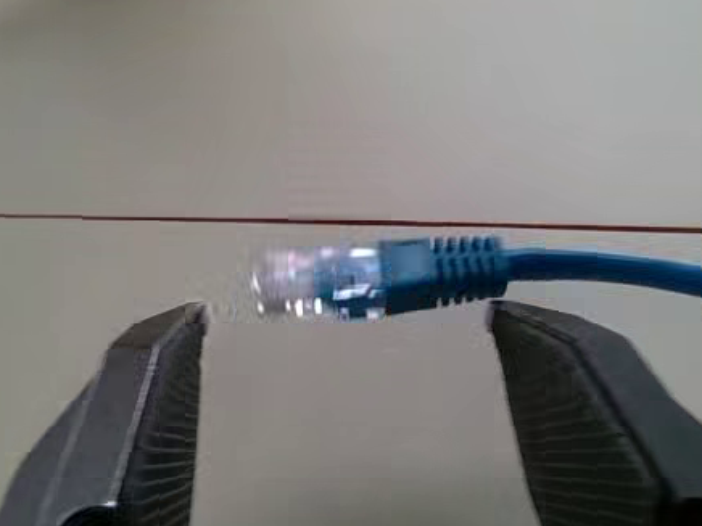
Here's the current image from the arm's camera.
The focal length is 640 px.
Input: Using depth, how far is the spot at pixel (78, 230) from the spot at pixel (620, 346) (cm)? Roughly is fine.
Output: Estimated: 16 centimeters.
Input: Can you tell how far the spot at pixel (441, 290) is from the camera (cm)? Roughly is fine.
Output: Maybe 10 centimeters.
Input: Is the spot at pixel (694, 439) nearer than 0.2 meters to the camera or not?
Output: yes
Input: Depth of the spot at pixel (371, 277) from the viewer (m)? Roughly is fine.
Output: Estimated at 0.10 meters.
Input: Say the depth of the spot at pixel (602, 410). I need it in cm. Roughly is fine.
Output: Estimated at 7 centimeters.
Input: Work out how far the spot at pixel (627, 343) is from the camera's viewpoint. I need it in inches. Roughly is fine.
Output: Maybe 3 inches.
